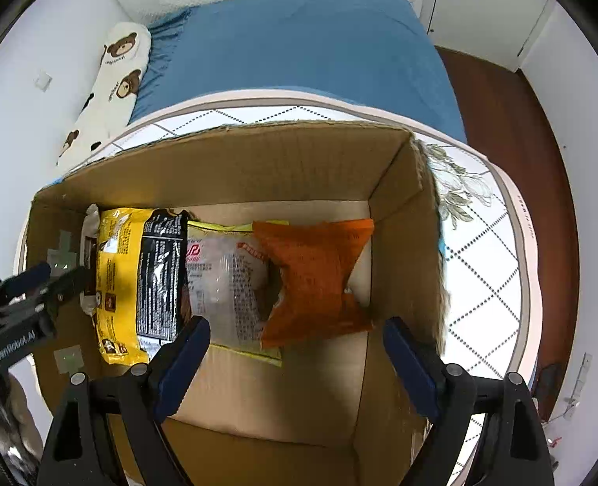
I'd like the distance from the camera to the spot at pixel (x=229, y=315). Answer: roughly 17.5 centimetres
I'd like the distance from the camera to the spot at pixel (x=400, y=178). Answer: roughly 13.4 centimetres
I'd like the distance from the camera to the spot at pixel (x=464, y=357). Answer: roughly 18.7 centimetres
